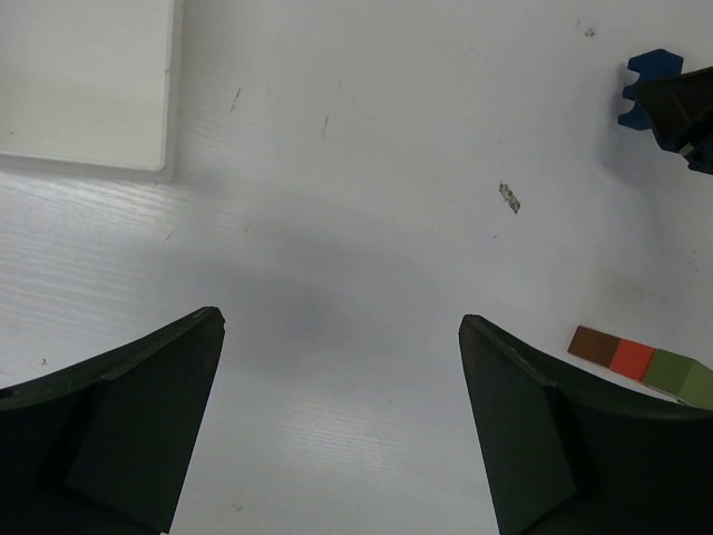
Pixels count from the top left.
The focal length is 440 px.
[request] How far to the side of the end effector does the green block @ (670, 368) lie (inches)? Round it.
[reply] Right: 10 inches.
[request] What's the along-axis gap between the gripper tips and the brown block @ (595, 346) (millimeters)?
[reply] Roughly 122 millimeters.
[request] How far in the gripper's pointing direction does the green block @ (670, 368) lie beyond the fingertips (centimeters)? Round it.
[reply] Roughly 7 centimeters.
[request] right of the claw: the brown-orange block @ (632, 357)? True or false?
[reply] True.
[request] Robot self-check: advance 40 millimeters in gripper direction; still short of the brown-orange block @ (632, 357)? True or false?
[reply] True.
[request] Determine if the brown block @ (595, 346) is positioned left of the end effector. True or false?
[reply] False.
